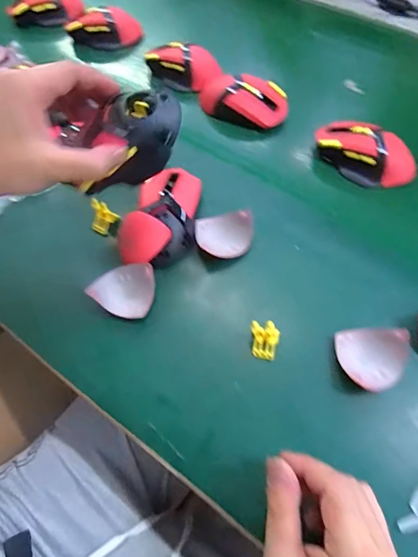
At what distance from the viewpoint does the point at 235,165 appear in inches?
18.84

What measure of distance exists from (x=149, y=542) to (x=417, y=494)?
0.277m

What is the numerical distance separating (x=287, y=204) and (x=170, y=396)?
244mm

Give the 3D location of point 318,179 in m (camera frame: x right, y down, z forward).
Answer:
(0.133, -0.121, 0.456)

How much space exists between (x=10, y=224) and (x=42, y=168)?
0.643ft

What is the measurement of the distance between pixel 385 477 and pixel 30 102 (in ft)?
1.316

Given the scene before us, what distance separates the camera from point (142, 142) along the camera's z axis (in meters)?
0.315

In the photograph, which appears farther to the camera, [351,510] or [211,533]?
[211,533]

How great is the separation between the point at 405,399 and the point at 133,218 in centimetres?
30.8

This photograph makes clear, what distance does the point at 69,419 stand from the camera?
49.0cm

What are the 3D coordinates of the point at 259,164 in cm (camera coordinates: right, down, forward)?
(6.3, -14.4, 47.1)

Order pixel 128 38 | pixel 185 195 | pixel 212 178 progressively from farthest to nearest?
pixel 128 38
pixel 212 178
pixel 185 195

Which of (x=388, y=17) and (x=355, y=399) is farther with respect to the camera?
(x=388, y=17)

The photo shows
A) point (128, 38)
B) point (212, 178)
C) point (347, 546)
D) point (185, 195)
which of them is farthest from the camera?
point (128, 38)

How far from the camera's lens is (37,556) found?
15.16 inches

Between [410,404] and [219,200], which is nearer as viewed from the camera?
[410,404]

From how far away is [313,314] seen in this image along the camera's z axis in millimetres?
381

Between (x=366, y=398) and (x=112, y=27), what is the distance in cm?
63.4

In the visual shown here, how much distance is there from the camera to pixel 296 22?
25.65 inches

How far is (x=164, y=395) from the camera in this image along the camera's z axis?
347 millimetres

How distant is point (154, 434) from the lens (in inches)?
12.96

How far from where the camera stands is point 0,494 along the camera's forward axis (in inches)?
17.37

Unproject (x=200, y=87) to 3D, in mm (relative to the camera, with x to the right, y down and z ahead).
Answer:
(-12, -273, 536)
